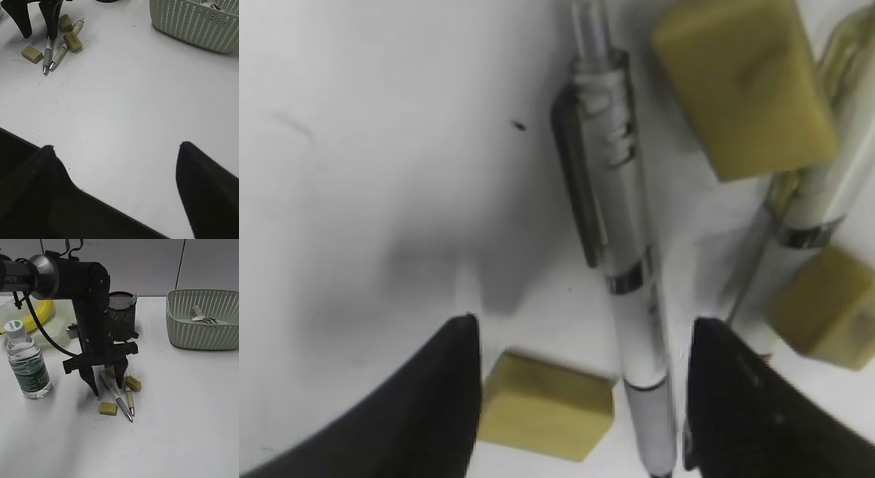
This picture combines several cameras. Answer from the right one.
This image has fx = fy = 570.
Estimate the distance between the camera and the grey pen near <625, 262>. I need it in centimeters. Digits only. Answer: 12
Estimate how far from the lens the tan eraser near <545, 404> is. I need it in centimeters. Digits only. Answer: 15
Where along the depth axis is the spot at <732, 362>, counting from the camera? I need it in centimeters. Digits only. Answer: 10
In this picture, how far from the camera is the spot at <329, 207>? I need it in centimeters. Digits only. Answer: 12
From this vantage point, how far off is the spot at <525, 429>? I need it in centimeters. Digits only. Answer: 15
i need the depth for the spot at <583, 351>
I need it in centimeters. Digits only. Answer: 15
What's the length of the vector from the tan eraser near <545, 404> to the grey pen near <625, 262>? I need it in centimeters. Digits only. Answer: 5
Which sits in front relative to the camera, the spot at <578, 223> or the spot at <770, 99>? Answer: spot at <770, 99>
